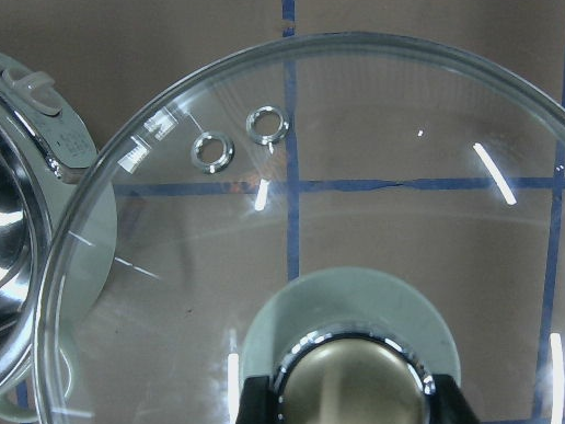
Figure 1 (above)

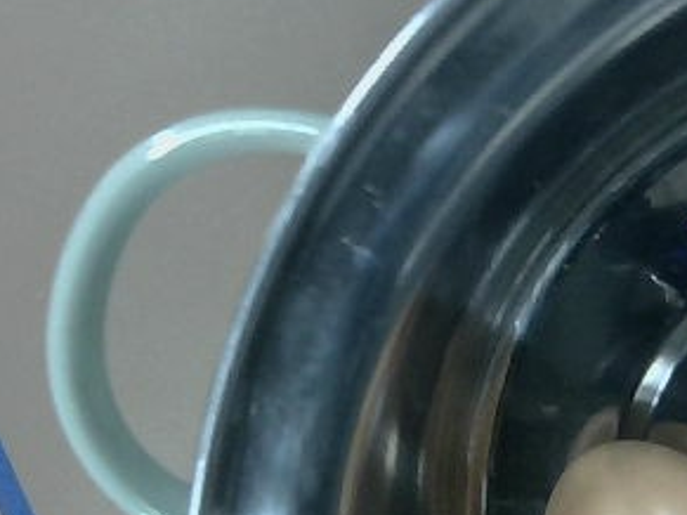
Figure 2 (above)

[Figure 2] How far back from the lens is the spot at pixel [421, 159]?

16.2cm

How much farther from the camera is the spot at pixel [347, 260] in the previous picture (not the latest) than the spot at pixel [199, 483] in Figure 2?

27.8cm

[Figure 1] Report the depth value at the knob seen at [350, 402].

13.5cm

